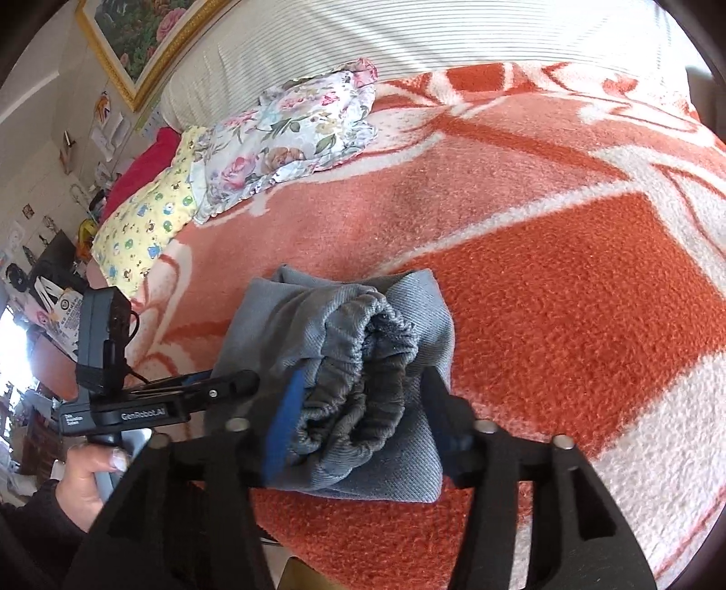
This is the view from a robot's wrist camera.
### Depth estimate for the spot at (x=196, y=292), please.
[A] 77.0 centimeters
[B] 148.9 centimeters
[C] 20.6 centimeters
[D] 39.8 centimeters
D

### Depth estimate for the spot at (x=392, y=509), please.
[A] 12.4 centimeters
[B] 7.2 centimeters
[C] 2.5 centimeters
[D] 4.2 centimeters
A

### Depth estimate for the spot at (x=351, y=85), please.
[A] 31.4 centimeters
[B] 44.9 centimeters
[C] 21.9 centimeters
B

### Depth estimate for the spot at (x=382, y=377), please.
[A] 6.0 centimeters
[B] 13.0 centimeters
[C] 2.8 centimeters
[D] 1.3 centimeters
B

### Depth estimate for the spot at (x=392, y=268), please.
[A] 12.8 centimeters
[B] 23.5 centimeters
B

### Depth estimate for the spot at (x=496, y=324), please.
[A] 34.5 centimeters
[B] 15.7 centimeters
B

### Check whether the distance from the camera to the spot at (x=381, y=342) is below 10 centimeters.
[A] Yes
[B] No
B

### how far is it the spot at (x=496, y=324) to the spot at (x=196, y=292)
[A] 42.6 centimeters
[B] 88.3 centimeters
[C] 127.1 centimeters
[D] 61.3 centimeters
A

